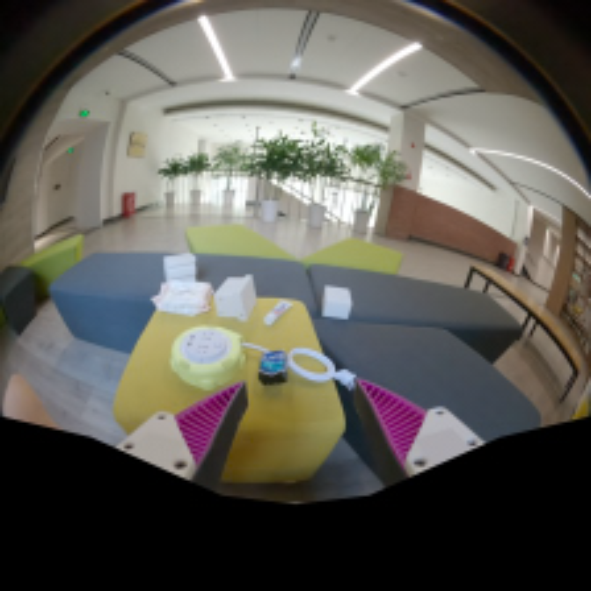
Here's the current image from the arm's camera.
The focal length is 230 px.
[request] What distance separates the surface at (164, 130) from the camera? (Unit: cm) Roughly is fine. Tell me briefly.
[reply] About 438 cm from the camera.
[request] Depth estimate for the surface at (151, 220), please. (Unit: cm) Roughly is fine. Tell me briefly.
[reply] About 370 cm from the camera.
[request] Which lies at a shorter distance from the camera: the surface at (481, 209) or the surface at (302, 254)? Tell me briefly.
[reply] The surface at (302, 254), by the look of it.
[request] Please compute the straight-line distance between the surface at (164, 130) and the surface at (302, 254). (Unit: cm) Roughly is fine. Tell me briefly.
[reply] I'd say 592 cm.
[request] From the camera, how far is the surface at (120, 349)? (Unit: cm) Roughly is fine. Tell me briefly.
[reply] Somewhere near 80 cm.
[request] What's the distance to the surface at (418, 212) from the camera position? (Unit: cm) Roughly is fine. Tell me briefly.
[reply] 457 cm from the camera.
